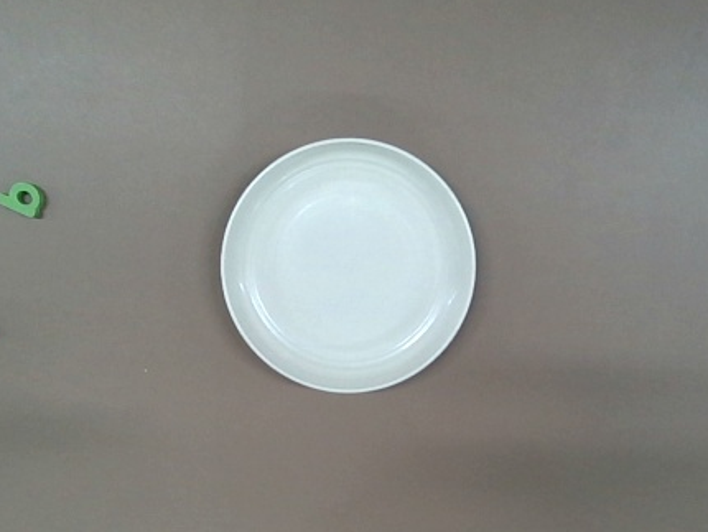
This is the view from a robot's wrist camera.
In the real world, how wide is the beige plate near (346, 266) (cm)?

20.0 cm

